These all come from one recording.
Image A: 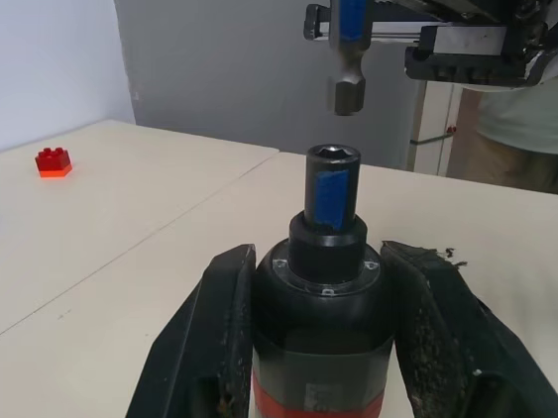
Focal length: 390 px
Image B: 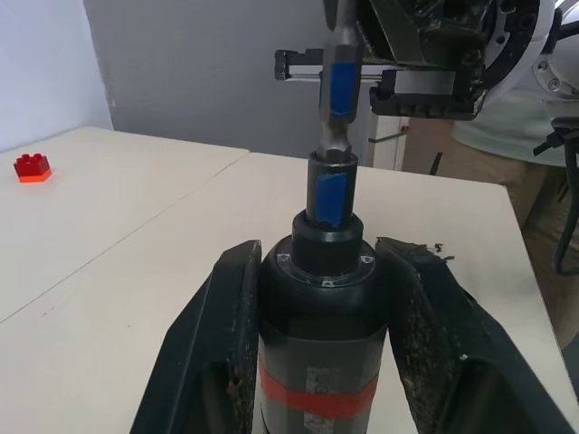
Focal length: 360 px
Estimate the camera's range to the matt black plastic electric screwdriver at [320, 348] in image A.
It's roughly 77 millimetres from the lens.
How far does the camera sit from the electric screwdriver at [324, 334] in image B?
Roughly 78 millimetres.
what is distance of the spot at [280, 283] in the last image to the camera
That's 81 millimetres.
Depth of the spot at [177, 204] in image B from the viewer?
Roughly 408 millimetres from the viewpoint.
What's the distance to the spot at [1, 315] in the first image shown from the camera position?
The spot at [1, 315] in the first image shown sits about 273 millimetres away.
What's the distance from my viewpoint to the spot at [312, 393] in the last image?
Close to 86 millimetres.
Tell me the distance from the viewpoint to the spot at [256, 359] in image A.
Its depth is about 89 millimetres.
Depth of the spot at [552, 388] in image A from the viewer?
The spot at [552, 388] in image A sits about 59 millimetres away.
